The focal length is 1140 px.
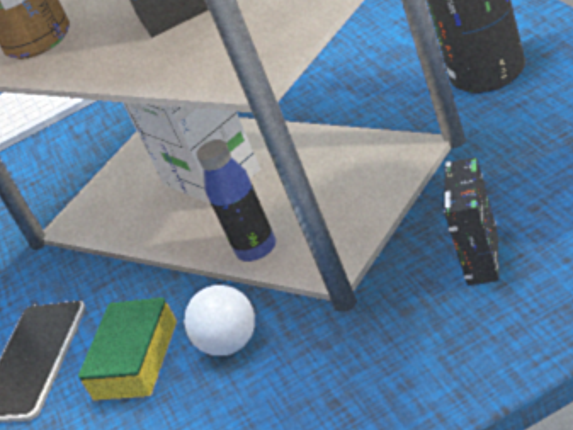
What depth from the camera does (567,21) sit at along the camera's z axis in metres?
1.27

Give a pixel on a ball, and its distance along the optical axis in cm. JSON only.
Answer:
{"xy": [220, 320], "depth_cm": 99.1}

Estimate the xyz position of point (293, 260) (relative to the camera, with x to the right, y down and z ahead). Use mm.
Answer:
(6, 44, 1092)

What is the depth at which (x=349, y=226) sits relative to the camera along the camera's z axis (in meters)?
1.10

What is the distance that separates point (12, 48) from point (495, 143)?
488 millimetres

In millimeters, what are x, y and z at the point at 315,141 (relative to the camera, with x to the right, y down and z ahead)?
(31, -79, 1235)

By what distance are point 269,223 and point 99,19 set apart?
0.876 feet

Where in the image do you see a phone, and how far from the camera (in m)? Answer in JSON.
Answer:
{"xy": [29, 362], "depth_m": 1.102}

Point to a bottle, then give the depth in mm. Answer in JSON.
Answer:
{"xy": [235, 203], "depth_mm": 1068}

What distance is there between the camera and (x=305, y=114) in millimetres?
1299

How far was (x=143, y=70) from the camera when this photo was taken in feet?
3.34

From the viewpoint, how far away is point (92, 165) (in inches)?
53.82

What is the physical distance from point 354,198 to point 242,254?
0.13 m

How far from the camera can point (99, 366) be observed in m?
1.02

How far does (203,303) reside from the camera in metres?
1.00

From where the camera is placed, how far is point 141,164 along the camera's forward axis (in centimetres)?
131.8
